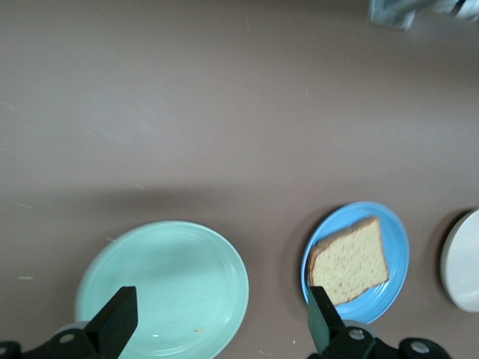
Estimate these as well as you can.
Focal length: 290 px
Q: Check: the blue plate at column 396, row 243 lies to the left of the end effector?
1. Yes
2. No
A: 2. No
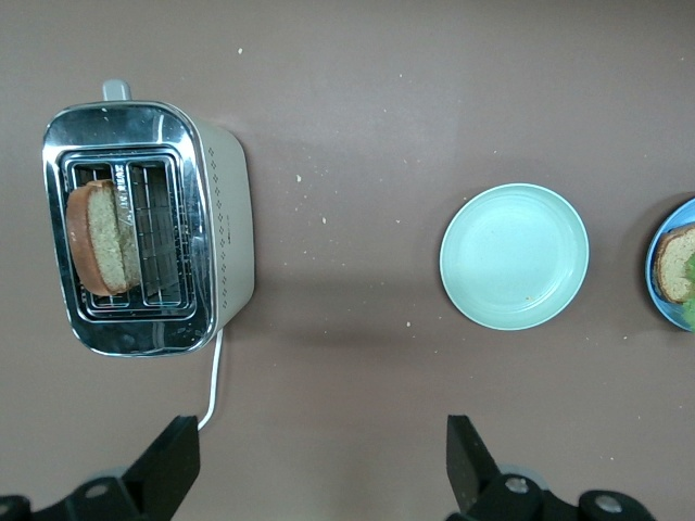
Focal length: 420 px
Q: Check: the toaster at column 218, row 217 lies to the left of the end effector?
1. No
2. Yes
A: 2. Yes
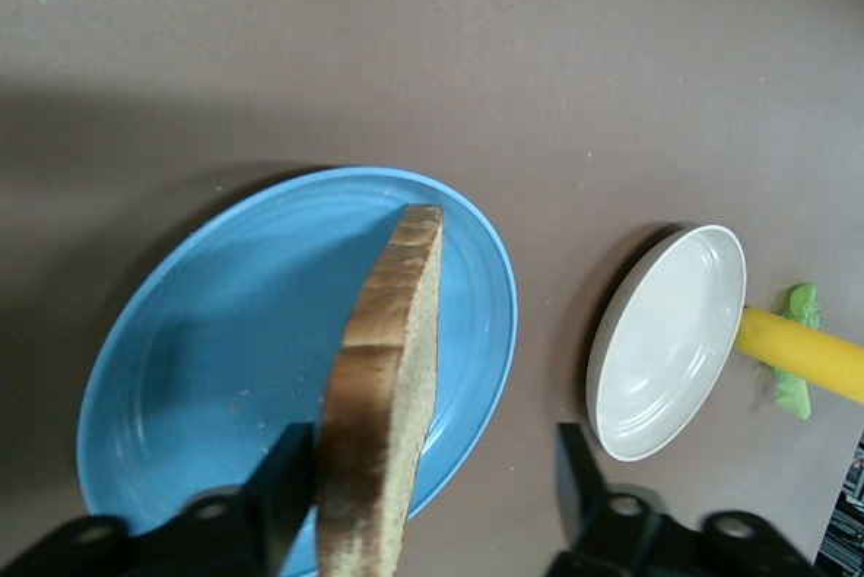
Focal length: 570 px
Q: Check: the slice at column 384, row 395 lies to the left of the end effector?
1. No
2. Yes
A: 2. Yes
